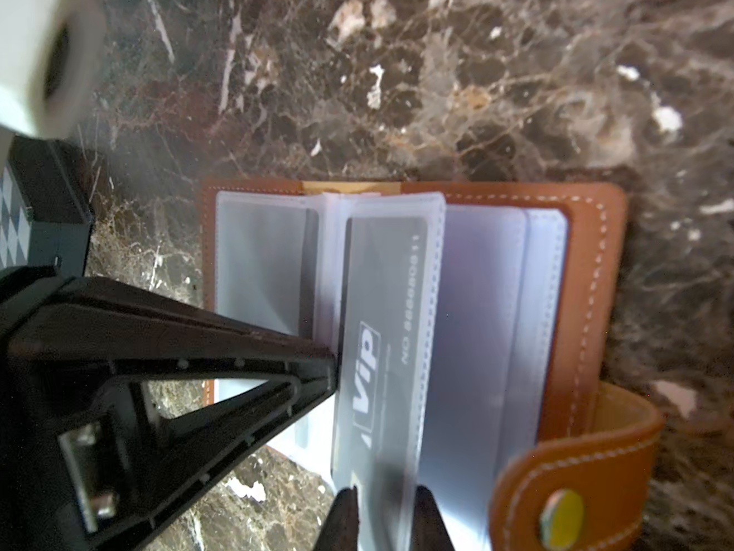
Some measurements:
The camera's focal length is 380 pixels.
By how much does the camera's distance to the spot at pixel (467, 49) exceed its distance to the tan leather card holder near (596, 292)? Depth difference is 0.024 metres.
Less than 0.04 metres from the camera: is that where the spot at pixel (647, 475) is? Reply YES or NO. NO
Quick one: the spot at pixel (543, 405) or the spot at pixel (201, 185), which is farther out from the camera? That's the spot at pixel (201, 185).
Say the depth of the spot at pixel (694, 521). It's roughly 0.076 metres from the lens.
